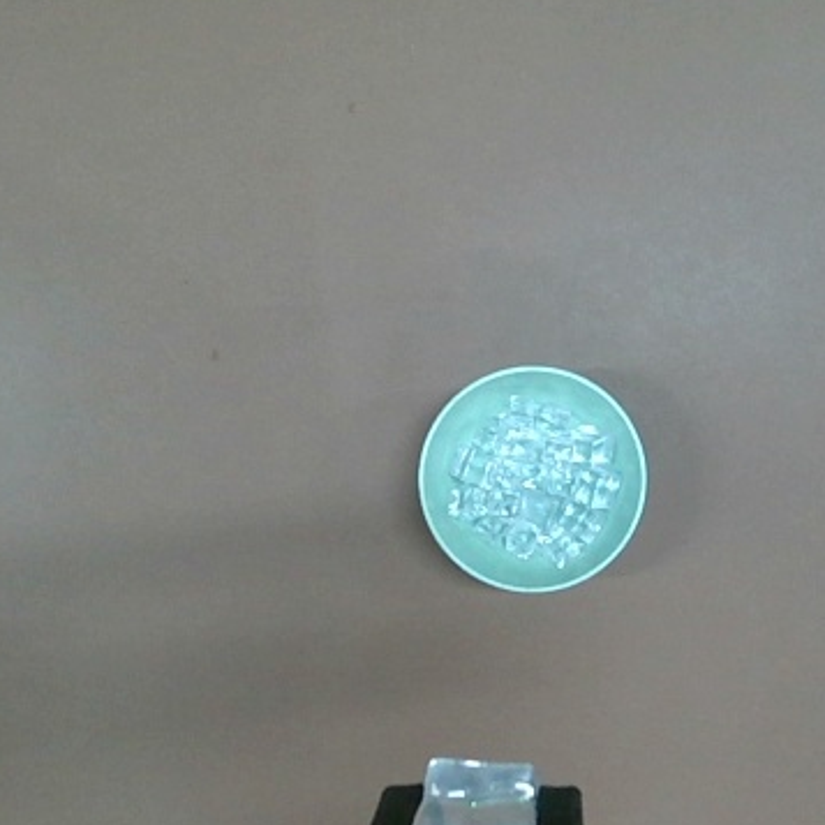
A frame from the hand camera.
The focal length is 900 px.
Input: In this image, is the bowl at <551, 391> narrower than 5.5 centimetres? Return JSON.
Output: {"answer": false}
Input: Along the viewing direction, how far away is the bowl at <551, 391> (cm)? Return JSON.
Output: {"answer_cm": 54.7}
